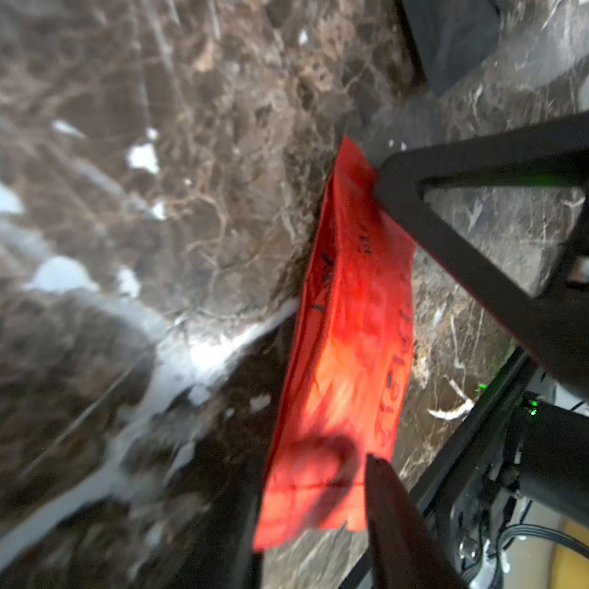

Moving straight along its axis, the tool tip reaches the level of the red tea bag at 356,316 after 14 millimeters.
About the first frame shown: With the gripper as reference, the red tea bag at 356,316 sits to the right.
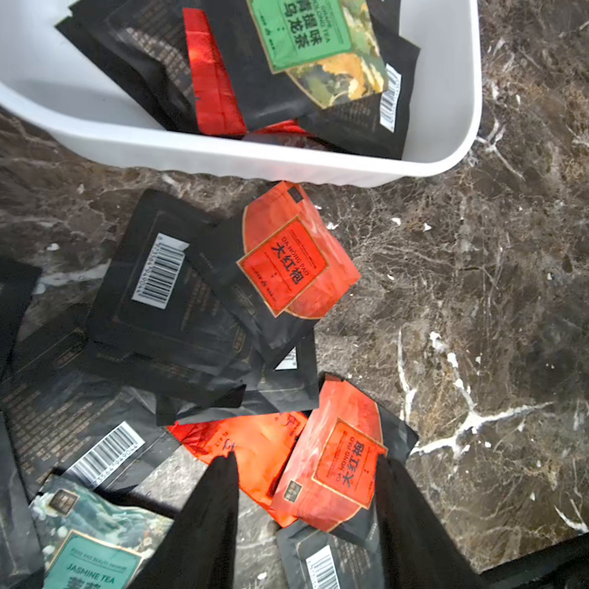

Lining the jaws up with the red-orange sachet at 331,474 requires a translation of 10 millimeters right and 101 millimeters down.
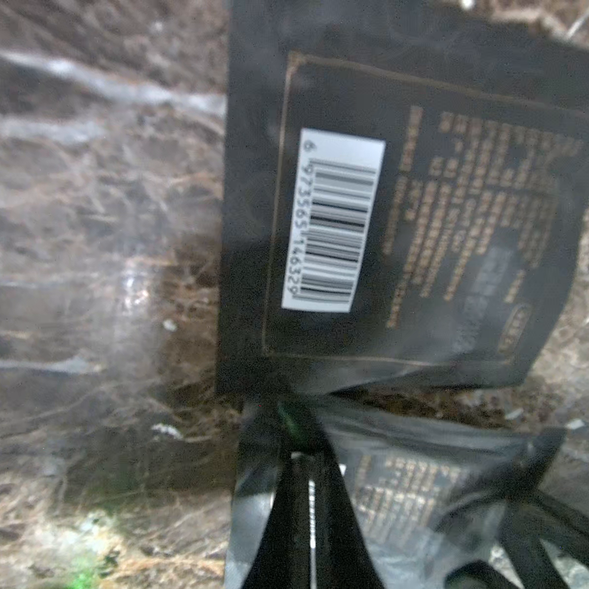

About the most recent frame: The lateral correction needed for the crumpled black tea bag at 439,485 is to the right.
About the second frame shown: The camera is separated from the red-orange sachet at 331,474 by 204 millimeters.
